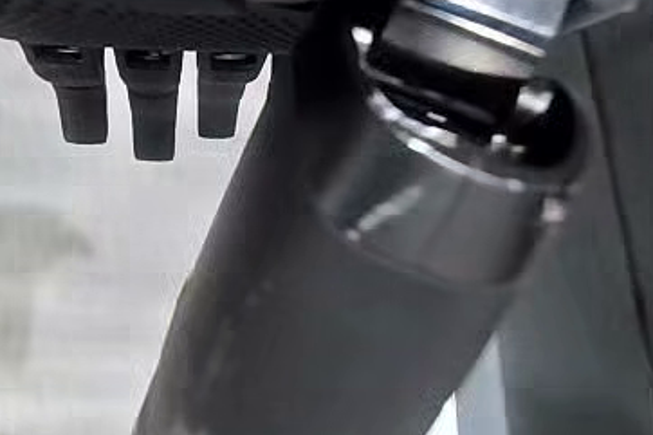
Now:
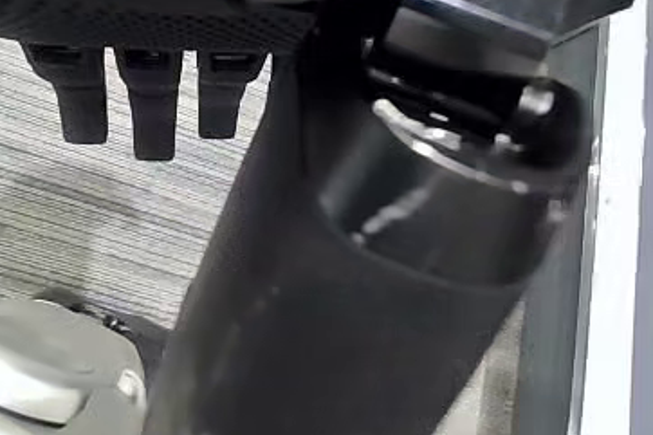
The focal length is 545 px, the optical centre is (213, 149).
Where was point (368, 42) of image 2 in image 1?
on the gripper
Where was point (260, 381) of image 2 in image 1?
on the gripper
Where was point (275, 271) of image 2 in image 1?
on the gripper
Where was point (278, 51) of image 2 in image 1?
on the gripper
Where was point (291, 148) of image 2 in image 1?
on the gripper
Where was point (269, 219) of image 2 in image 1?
on the gripper
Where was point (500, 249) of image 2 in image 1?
on the gripper
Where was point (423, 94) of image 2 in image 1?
on the gripper
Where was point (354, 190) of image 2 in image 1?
on the gripper
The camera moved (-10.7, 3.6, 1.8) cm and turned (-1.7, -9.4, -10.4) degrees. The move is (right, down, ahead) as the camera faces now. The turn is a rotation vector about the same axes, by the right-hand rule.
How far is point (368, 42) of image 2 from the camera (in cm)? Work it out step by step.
Match in image 1: it moves with the camera, so can't triangulate
Depth ≈ 6.5 cm
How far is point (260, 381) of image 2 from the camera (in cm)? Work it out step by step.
Match in image 1: it moves with the camera, so can't triangulate
Depth ≈ 7.8 cm
